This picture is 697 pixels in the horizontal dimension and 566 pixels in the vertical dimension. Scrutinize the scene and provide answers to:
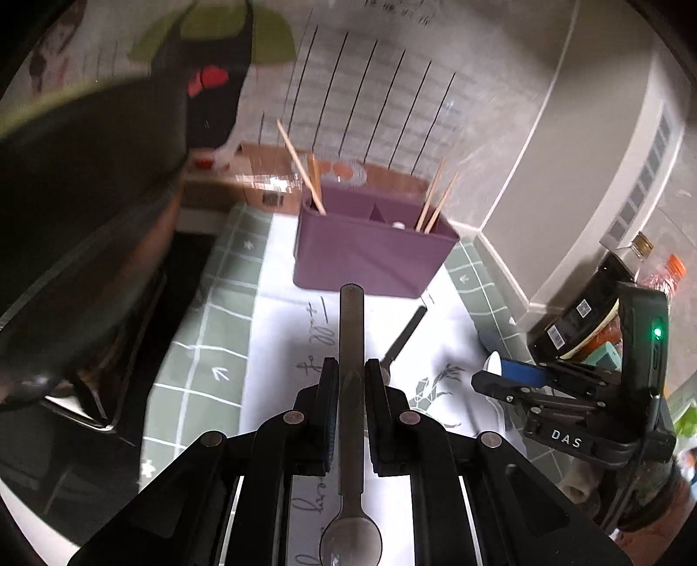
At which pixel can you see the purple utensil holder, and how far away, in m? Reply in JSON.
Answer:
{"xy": [370, 248], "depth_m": 0.282}

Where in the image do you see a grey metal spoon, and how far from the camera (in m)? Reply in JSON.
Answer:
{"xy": [352, 313], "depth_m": 0.111}

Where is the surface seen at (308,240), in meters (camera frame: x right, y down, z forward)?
(-0.042, -0.053, 0.266)

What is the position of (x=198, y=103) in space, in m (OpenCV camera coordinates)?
(-0.213, -0.270, 0.263)

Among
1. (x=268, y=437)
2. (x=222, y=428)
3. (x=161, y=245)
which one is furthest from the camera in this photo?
(x=222, y=428)

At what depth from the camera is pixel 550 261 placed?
12.31 inches

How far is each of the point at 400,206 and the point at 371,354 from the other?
0.192 m

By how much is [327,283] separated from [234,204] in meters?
0.211

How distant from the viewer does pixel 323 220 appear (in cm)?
25.0

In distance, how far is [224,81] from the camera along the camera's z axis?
0.248 metres

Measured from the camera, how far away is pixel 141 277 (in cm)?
12.5

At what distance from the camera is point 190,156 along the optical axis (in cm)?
31.9

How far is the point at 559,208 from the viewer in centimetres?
29.3

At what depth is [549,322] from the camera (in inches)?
14.11

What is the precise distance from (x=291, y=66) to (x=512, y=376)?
0.436 metres

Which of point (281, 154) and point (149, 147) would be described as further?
point (281, 154)

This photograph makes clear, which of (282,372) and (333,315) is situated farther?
(333,315)

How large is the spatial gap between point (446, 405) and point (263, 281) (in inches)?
9.73

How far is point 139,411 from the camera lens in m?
0.157
